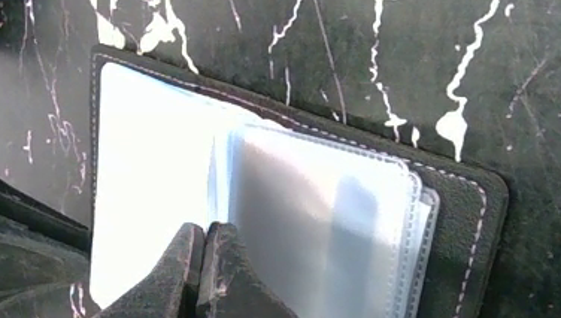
Question: How far apart are the spot at 552,139 and the spot at 440,133 in real space, point to point? Answer in a sentence.
Answer: The direct distance between the spot at 552,139 and the spot at 440,133 works out to 2.5 cm.

Question: Guess how far the spot at 440,133 is from the lens. Answer in a sentence.
Answer: The distance between the lens and the spot at 440,133 is 15.1 cm.

Question: Which sits in front relative to the camera, the spot at 491,42 or the spot at 167,30? Answer in a sentence.
Answer: Comparing the spot at 491,42 and the spot at 167,30, the smaller distance from the camera belongs to the spot at 491,42.

